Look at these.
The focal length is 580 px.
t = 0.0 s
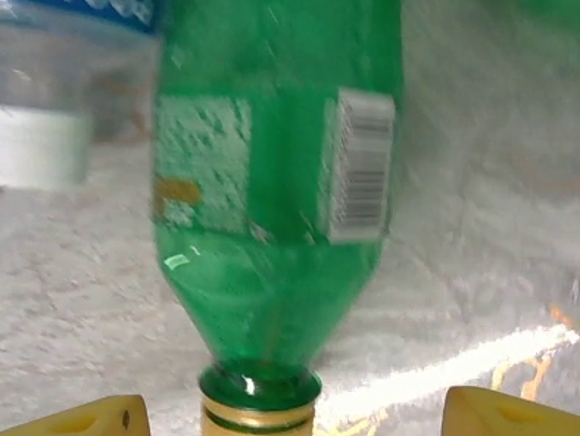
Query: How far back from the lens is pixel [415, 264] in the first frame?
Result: Somewhere near 6.8 inches.
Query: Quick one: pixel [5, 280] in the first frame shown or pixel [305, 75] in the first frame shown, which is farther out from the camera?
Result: My answer is pixel [5, 280] in the first frame shown.
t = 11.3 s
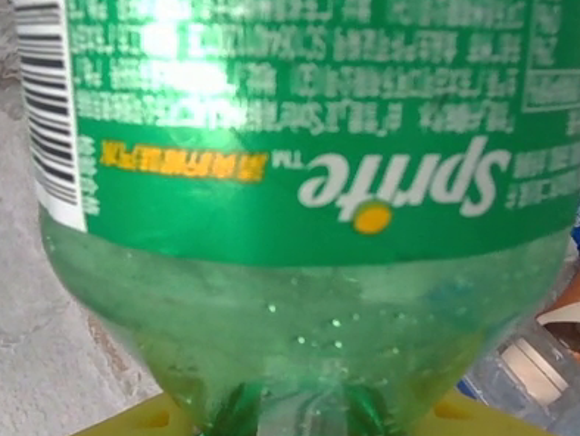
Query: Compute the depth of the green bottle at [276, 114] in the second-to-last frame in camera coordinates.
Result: Looks like 4.5 inches.
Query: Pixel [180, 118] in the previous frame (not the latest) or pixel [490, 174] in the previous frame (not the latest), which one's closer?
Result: I'd say pixel [180, 118] in the previous frame (not the latest).
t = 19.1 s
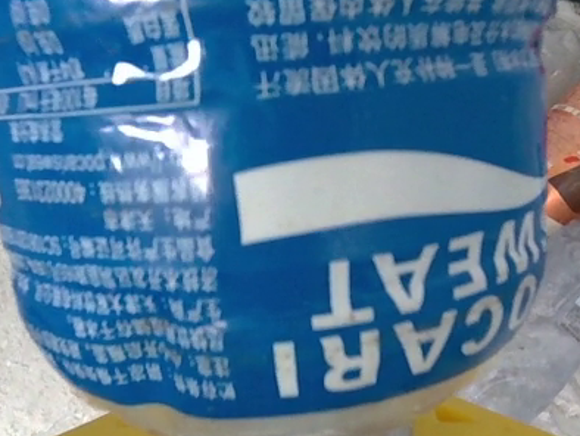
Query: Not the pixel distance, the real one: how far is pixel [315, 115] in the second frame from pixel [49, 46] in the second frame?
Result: approx 1.1 inches
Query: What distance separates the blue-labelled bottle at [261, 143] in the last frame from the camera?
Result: That's 1.9 inches.
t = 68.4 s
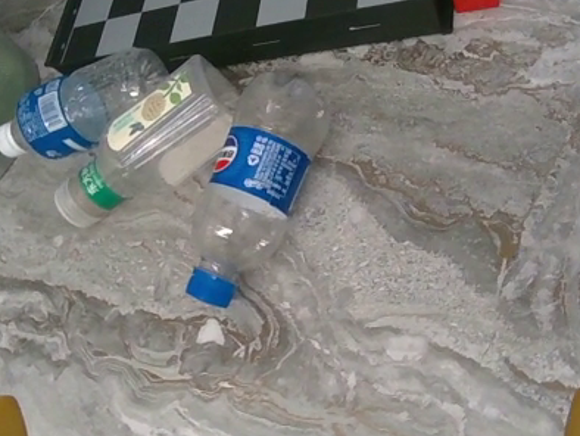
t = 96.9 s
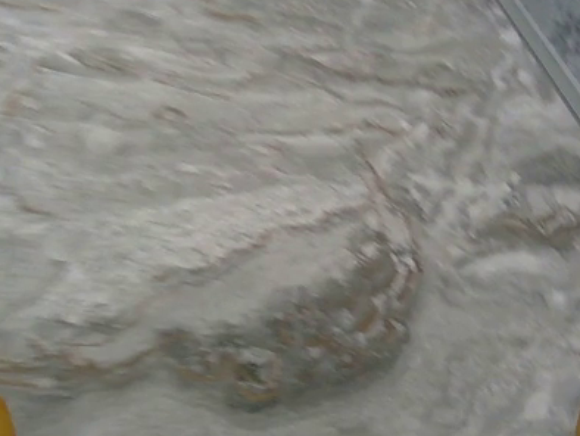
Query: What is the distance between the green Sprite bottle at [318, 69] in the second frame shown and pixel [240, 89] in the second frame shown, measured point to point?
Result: My estimate is 0.3 inches.
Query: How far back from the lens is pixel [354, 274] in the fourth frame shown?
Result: The camera is 14.4 inches from pixel [354, 274] in the fourth frame shown.
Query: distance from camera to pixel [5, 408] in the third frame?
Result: Roughly 14.0 inches.
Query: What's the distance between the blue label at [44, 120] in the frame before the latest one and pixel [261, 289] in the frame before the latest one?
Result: Best guess: 9.1 inches.
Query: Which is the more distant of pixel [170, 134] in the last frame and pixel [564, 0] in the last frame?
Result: That's pixel [564, 0] in the last frame.
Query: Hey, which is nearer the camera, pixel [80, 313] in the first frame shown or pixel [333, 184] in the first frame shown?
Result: Pixel [333, 184] in the first frame shown is closer to the camera.
